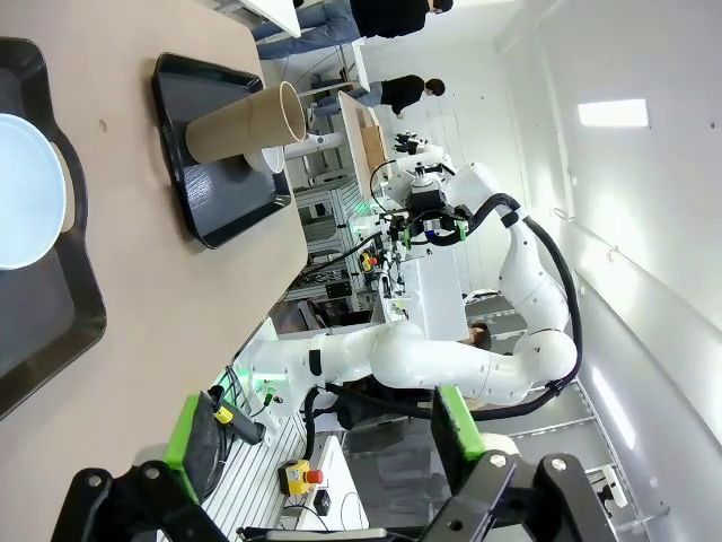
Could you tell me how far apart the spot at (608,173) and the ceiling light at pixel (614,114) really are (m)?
0.50 m.
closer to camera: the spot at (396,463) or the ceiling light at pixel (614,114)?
The ceiling light at pixel (614,114).
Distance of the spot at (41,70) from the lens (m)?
0.26 m.
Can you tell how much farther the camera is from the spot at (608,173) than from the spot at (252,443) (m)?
1.95 m.
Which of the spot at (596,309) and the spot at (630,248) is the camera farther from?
The spot at (596,309).
